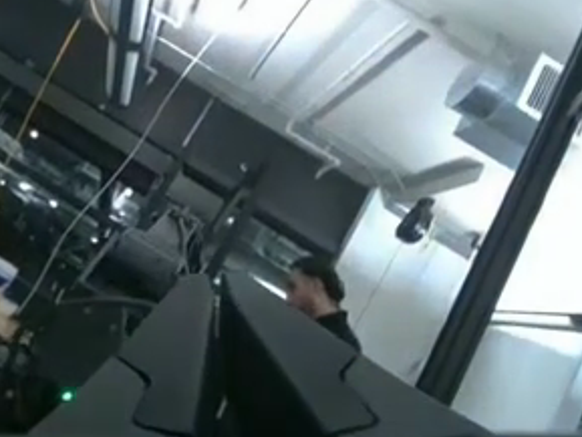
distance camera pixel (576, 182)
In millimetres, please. 3591
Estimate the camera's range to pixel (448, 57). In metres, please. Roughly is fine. 3.57
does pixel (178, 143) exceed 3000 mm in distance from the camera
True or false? True
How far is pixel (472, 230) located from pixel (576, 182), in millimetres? 1408
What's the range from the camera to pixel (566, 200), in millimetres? 3724
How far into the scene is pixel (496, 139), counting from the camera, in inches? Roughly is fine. 130
